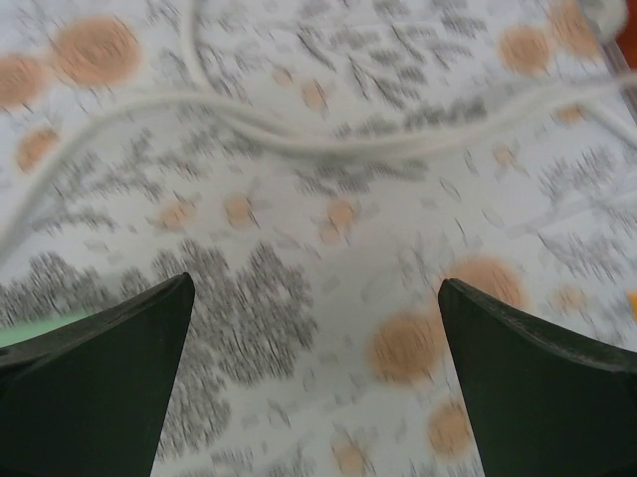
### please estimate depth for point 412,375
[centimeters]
I'd estimate 17.2 cm.

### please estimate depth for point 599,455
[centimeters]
I'd estimate 6.7 cm.

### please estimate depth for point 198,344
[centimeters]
I'd estimate 16.6 cm.

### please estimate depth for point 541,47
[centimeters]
I'd estimate 21.4 cm.

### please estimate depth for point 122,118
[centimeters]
I'd estimate 18.3 cm.

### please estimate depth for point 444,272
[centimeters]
I'd estimate 18.3 cm.

